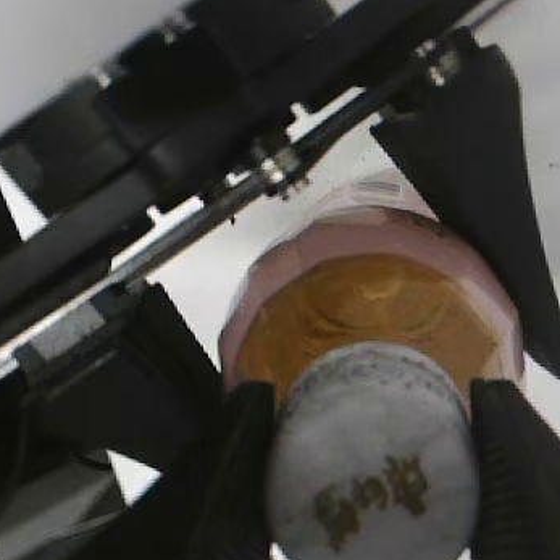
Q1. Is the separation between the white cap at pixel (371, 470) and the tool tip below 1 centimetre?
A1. nope

